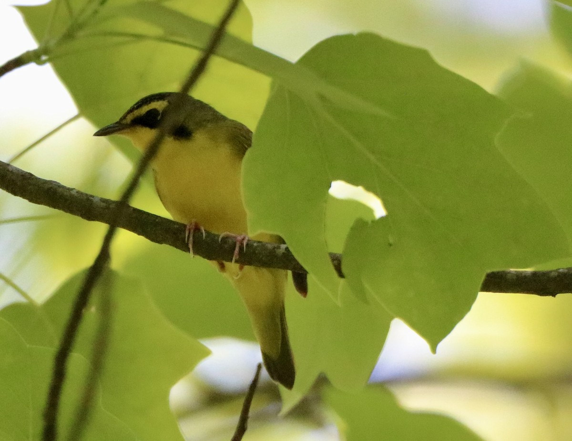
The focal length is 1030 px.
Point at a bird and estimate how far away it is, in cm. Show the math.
Location: (215, 206)
Endpoints: (158, 94), (292, 385)
Apparent span = sqrt((292 - 158)^2 + (385 - 94)^2) = 320 px
Actual span ≈ 11.8 cm
Depth = focal length * actual span / apparent span = 1030 * 11.8 / 320 = 38.0 cm
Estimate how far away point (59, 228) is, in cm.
35.9
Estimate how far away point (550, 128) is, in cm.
29.7
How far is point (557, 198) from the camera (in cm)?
29.2
